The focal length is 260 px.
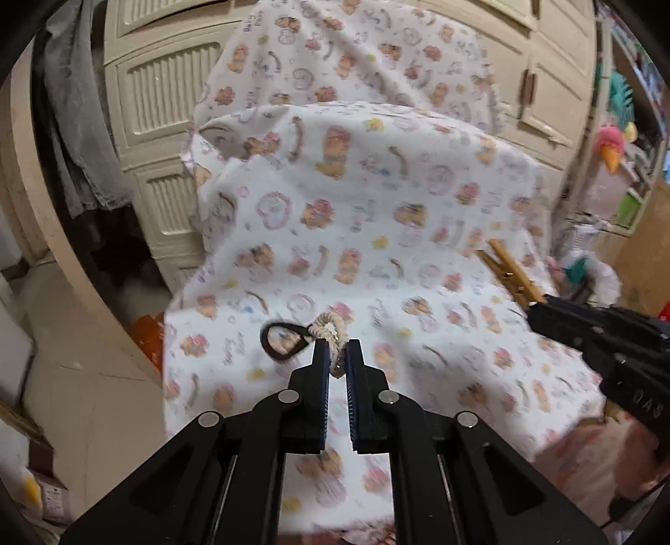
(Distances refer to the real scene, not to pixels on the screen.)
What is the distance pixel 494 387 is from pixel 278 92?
458 mm

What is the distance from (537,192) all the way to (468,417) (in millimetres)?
341

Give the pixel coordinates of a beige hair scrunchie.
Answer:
(329, 335)

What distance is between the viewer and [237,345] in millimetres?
253

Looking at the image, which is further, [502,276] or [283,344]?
[283,344]

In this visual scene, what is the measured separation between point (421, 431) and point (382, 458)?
0.535ft

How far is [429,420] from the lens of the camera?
2.69 inches

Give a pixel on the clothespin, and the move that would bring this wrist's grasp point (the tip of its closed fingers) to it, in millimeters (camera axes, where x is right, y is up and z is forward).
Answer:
(509, 272), offset (110, 39, 3)

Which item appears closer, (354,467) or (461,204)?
(354,467)

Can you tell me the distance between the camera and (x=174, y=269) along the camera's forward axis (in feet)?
1.890

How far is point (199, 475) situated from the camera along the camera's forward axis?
44mm

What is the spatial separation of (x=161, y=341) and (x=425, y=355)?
2.114 feet

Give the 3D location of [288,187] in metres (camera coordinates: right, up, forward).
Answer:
(-0.039, 0.080, 0.210)

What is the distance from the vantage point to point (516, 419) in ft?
0.640

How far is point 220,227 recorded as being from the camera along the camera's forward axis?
234 mm

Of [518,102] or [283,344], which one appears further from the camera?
[518,102]

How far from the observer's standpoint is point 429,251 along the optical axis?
29.4 cm

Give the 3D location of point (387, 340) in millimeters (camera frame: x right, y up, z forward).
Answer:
(59, -66, 271)

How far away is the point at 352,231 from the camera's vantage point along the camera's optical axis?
0.261m
